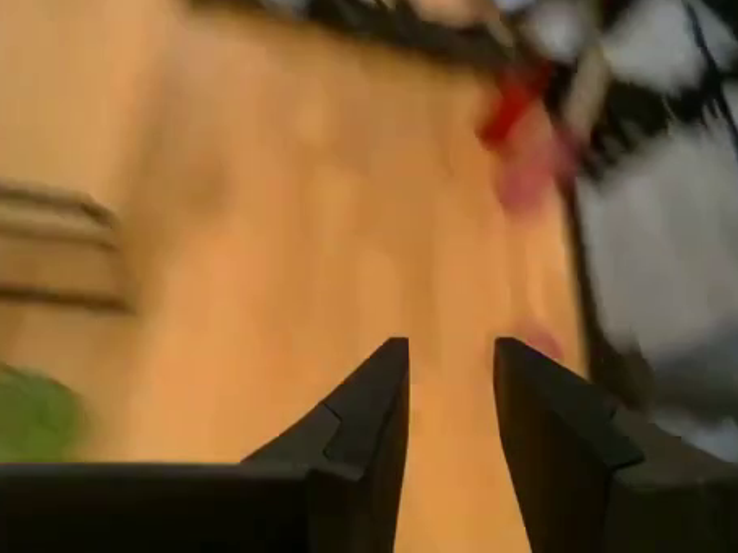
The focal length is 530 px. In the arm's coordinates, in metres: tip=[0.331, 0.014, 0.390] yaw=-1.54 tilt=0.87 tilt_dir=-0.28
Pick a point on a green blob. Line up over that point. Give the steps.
Green blob: pixel (17, 411)
Where the gripper would land: (259, 487)
Offset right in the image: about -0.164 m
Offset up in the image: about 0.034 m
Image right, in the arm's axes = (cos(yaw), sin(yaw)) = (cos(-1.54), sin(-1.54)) = (0.031, -1.000)
Image up, in the arm's axes = (-sin(yaw), cos(yaw)) = (1.000, 0.031)
Move = offset right * image right + offset up * image up = -0.164 * (0.031, -1.000) + 0.034 * (1.000, 0.031) = (0.029, 0.165) m
Target = tip + move = (0.331, 0.014) + (0.029, 0.165) = (0.360, 0.179) m
Distance to move = sqrt(0.029^2 + 0.165^2) = 0.168 m
Lined up to begin with (within 0.02 m)? 0.168 >= 0.02, so no
